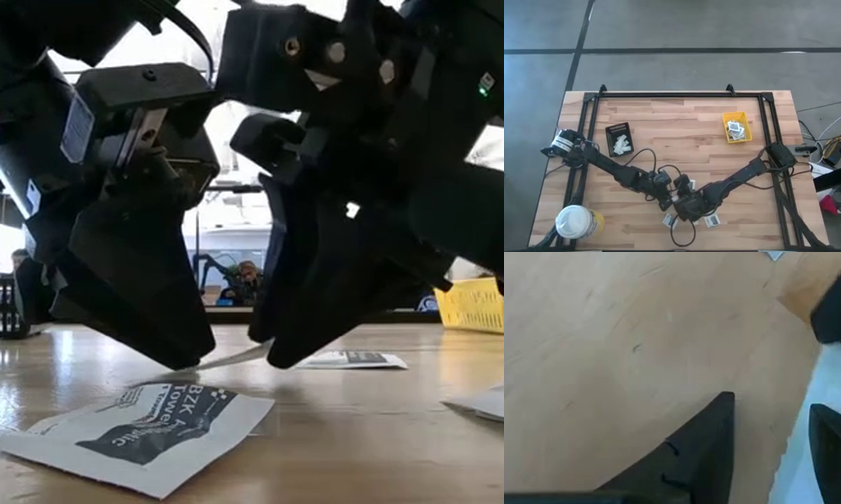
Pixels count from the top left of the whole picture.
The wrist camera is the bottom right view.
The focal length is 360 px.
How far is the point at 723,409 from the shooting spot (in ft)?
0.333

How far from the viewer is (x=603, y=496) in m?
0.038

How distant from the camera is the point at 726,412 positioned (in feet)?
0.326

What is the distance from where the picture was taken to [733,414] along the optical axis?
0.104 m

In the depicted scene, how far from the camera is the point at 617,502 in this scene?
0.038 m

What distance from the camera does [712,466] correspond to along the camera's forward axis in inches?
3.34

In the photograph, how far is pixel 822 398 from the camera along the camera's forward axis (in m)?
0.110

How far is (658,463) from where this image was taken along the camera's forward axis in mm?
70

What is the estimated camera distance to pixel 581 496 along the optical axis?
0.127 feet
